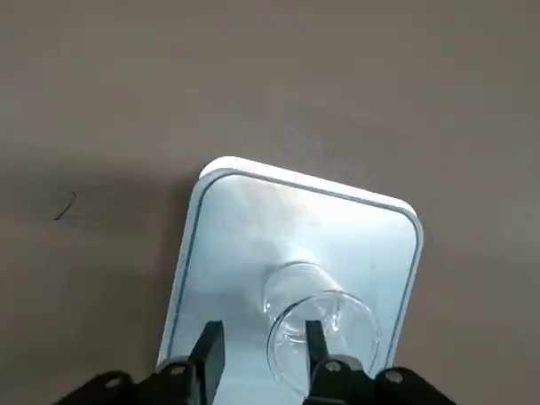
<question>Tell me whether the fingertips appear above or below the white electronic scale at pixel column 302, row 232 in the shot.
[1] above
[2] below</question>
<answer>[2]</answer>
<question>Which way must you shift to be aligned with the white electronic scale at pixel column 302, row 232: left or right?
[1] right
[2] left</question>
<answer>[1]</answer>
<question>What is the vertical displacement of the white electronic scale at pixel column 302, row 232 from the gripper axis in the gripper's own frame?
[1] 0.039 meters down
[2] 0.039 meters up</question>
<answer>[2]</answer>
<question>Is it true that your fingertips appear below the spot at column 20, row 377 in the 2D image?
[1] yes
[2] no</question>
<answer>[2]</answer>
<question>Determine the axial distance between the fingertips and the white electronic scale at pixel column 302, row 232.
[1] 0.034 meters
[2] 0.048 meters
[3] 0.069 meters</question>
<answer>[2]</answer>
